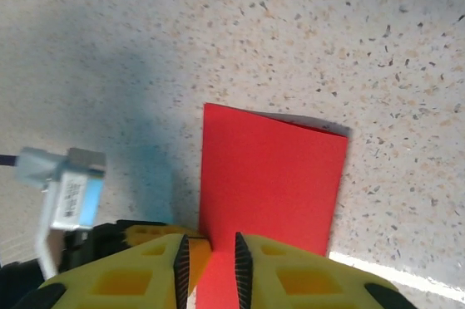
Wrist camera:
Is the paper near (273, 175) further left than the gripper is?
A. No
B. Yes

A

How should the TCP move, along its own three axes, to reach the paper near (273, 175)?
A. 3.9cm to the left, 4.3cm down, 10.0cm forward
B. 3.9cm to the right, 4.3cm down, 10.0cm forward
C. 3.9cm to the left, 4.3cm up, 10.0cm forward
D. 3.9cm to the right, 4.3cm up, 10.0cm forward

B

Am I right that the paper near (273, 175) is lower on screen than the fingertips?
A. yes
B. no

B

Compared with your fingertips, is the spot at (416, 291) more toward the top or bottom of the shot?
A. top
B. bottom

B

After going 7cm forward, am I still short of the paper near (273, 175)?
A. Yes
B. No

A

